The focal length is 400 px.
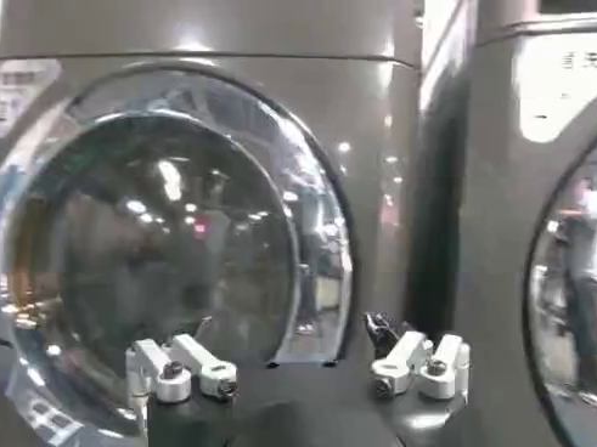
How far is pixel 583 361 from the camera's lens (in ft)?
1.563

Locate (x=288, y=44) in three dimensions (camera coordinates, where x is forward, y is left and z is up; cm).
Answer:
(55.9, 1.5, 25.1)

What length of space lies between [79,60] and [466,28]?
567 mm

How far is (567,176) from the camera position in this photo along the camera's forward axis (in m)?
0.503

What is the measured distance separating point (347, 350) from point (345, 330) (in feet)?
0.078

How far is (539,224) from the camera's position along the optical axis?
1.656 ft

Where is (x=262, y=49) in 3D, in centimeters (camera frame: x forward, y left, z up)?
(56.2, 5.3, 24.7)

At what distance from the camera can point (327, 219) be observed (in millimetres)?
500

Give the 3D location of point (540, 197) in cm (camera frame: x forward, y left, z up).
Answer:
(50.8, -29.8, 3.2)

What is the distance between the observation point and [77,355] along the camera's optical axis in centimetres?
56.1

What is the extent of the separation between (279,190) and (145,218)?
0.693 ft

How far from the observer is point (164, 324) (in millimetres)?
554

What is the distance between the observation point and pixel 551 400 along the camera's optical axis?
478mm

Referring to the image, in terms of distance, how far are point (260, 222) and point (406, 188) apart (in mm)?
198

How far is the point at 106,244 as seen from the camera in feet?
1.880

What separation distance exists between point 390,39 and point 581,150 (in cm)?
27.5

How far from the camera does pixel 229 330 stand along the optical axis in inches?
21.17

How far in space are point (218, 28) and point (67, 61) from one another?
0.246 m
